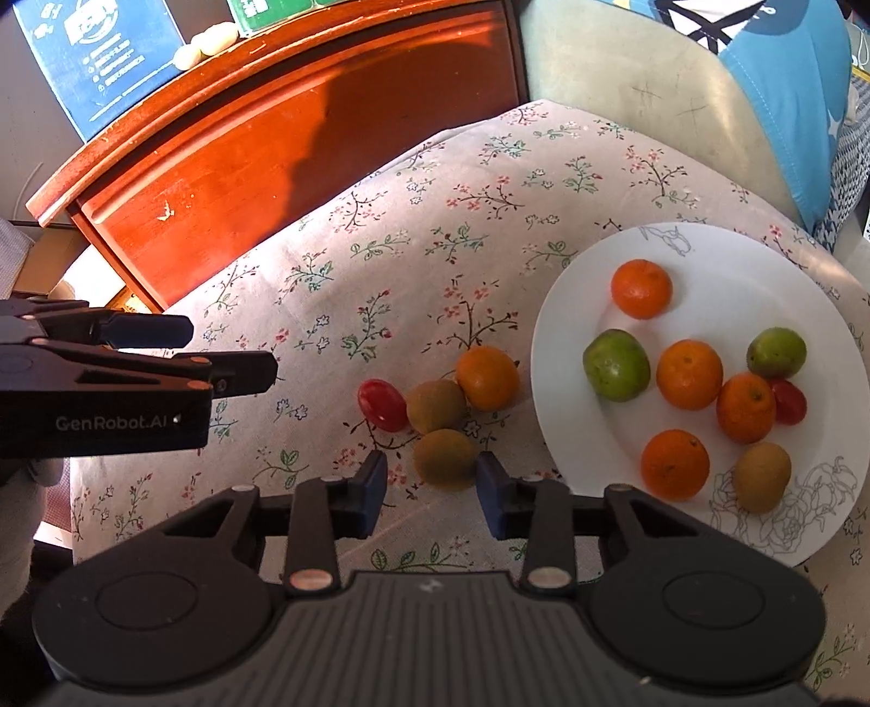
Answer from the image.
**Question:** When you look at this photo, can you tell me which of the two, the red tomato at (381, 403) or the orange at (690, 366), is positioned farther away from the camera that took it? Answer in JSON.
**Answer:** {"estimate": "red tomato"}

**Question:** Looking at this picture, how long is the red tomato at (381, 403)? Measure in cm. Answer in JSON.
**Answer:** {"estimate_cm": 3.0}

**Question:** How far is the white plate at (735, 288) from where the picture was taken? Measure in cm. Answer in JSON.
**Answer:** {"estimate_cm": 18.2}

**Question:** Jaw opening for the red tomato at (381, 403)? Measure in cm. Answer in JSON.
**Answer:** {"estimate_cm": 2.0}

